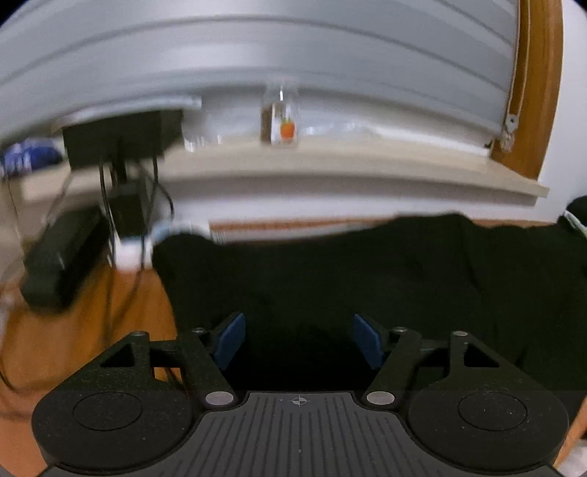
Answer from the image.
the surface at <134, 297> z distance from camera: 241 millimeters
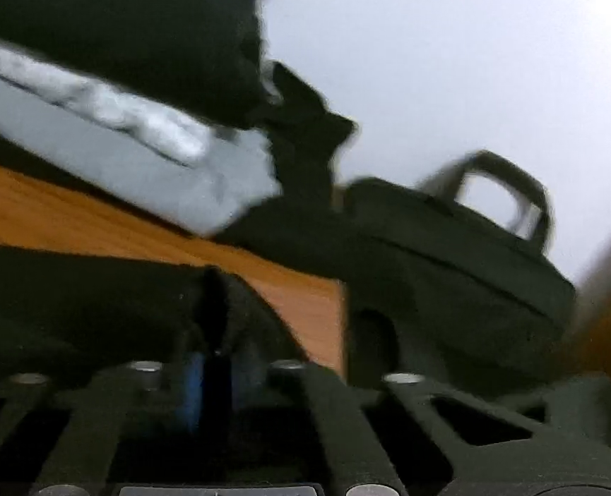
the surface at <217, 56> z distance from camera: 287 millimeters
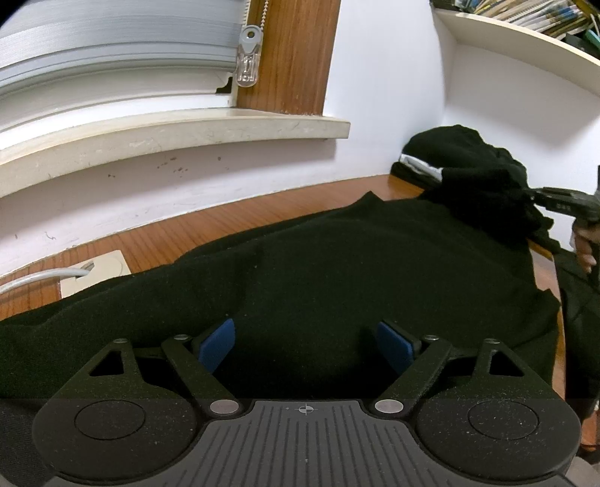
the surface at <266, 161> z distance from camera: 359 millimeters
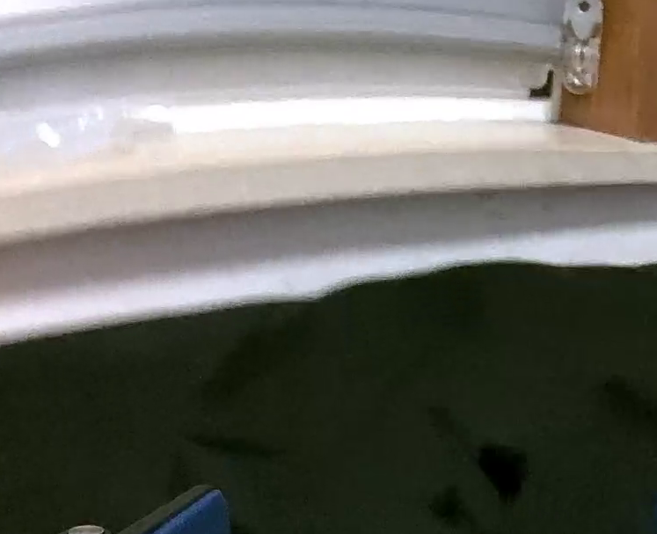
the surface at <221, 16> z distance from camera: 425 millimeters
